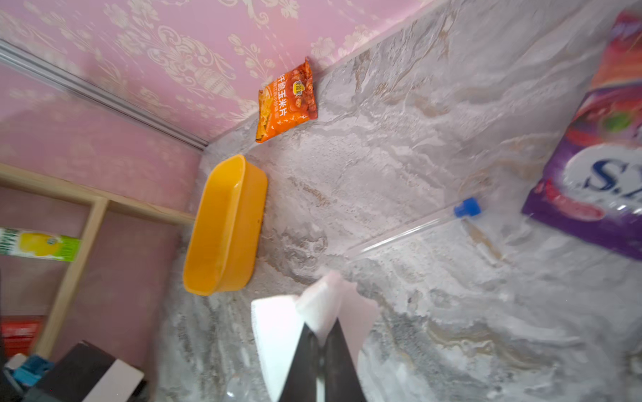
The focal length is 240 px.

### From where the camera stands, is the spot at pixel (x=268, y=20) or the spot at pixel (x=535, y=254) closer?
the spot at pixel (x=535, y=254)

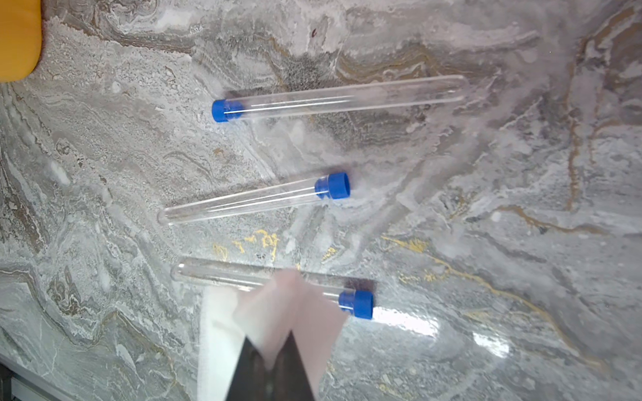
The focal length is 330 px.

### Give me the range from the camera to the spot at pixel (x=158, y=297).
Depth: 28.6 cm.

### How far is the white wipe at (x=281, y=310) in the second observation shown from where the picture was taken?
9.0 cm.

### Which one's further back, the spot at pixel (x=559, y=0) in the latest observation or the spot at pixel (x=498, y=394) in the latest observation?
The more distant is the spot at pixel (x=498, y=394) in the latest observation.

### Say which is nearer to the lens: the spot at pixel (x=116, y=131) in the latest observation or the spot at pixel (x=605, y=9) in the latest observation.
The spot at pixel (x=605, y=9) in the latest observation, it seems.

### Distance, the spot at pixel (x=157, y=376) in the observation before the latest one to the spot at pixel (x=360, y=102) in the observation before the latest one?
That's roughly 72.8 cm.

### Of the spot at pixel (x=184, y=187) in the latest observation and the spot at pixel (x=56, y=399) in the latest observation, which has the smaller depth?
The nearer one is the spot at pixel (x=184, y=187) in the latest observation.

